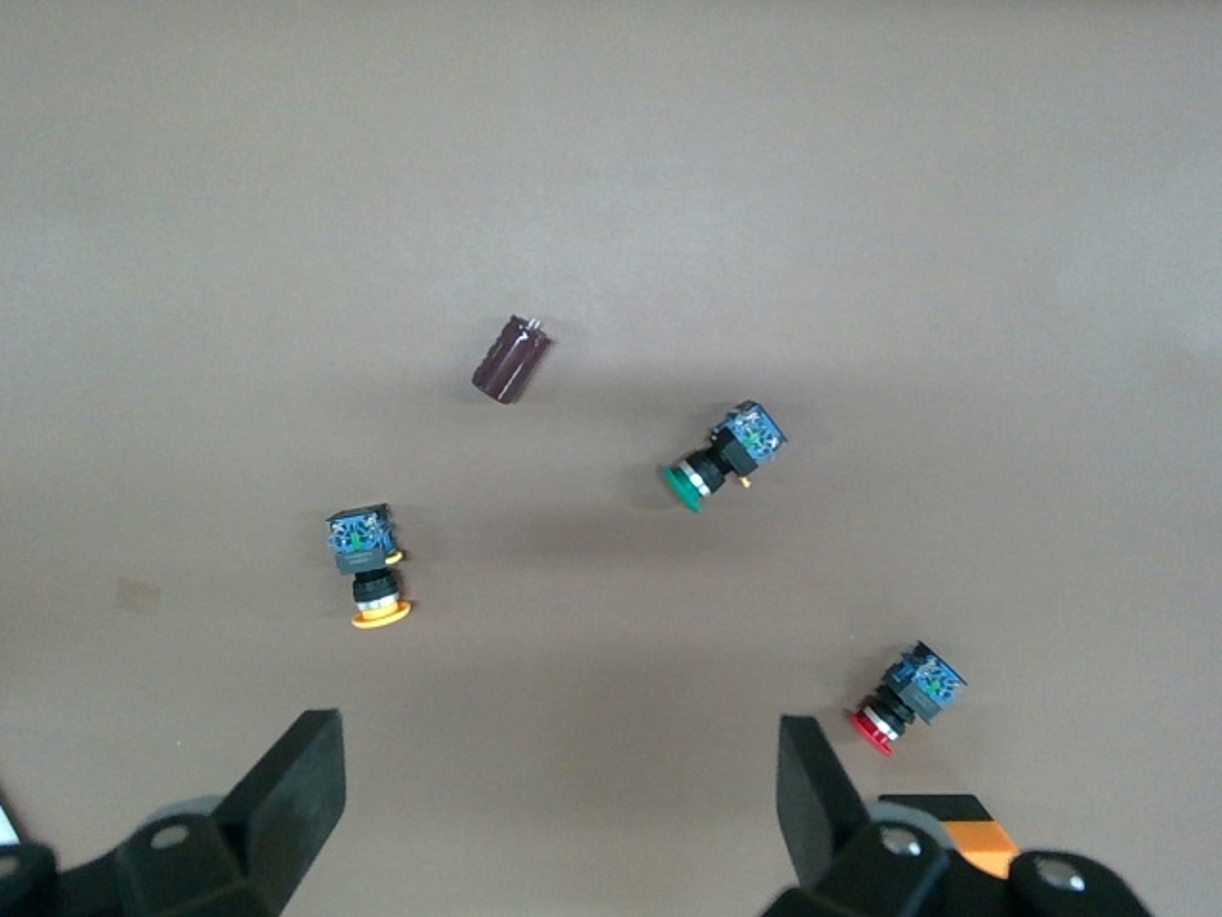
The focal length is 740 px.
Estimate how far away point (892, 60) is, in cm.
45.7
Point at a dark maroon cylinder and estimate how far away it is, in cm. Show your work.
Location: (520, 348)
Edge pixels: (489, 396), (537, 322)
Size in the image = sqrt((537 - 489)^2 + (396 - 322)^2) = 88 px
True size ≈ 5.6 cm
Distance = focal length * true size / size in the image = 740 * 5.6 / 88 = 47.1 cm
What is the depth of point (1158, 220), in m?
0.478
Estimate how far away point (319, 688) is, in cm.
53.7
